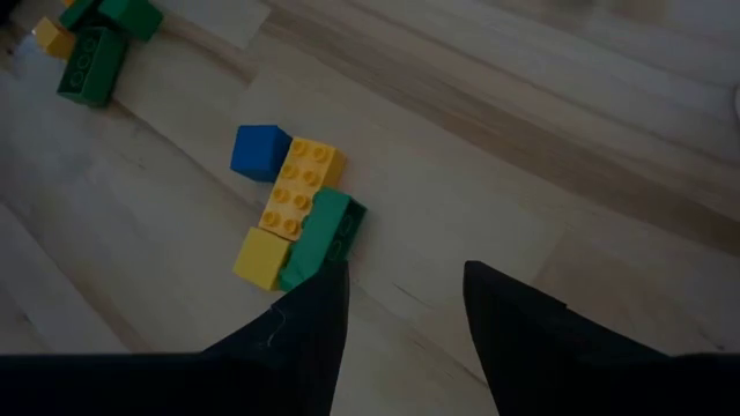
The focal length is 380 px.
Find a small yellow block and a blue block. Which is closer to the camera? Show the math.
Small yellow block: pixel (54, 39), depth ≈ 32.2 cm
Blue block: pixel (263, 140), depth ≈ 23.9 cm
Depths: 23.9 < 32.2
Answer: blue block
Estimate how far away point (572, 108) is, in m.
0.217
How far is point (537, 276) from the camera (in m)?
0.204
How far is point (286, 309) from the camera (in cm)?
7.4
